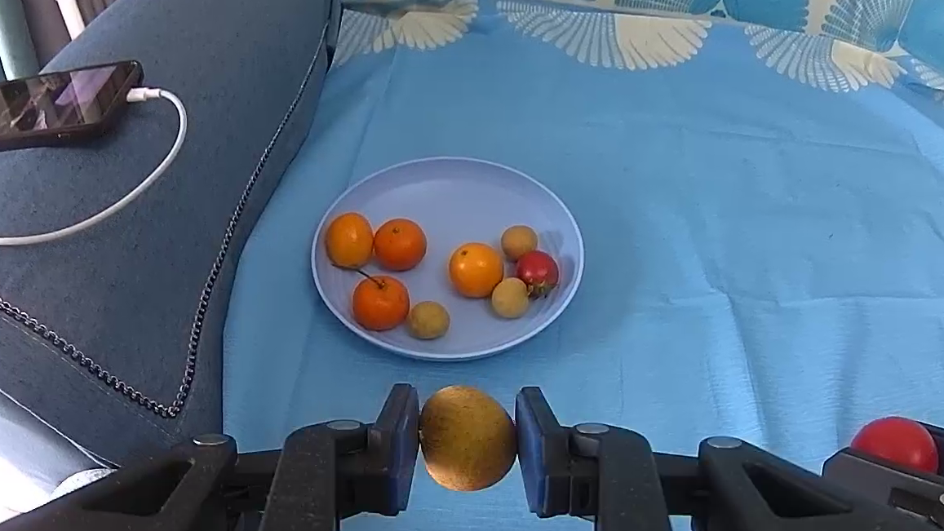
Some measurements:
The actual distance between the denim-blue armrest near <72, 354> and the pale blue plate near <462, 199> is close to 0.323 meters.
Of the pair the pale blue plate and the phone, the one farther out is the pale blue plate.
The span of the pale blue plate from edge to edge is 0.198 meters.
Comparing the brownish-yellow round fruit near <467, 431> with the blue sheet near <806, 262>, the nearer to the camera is the brownish-yellow round fruit.
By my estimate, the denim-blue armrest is 0.260 meters from the camera.
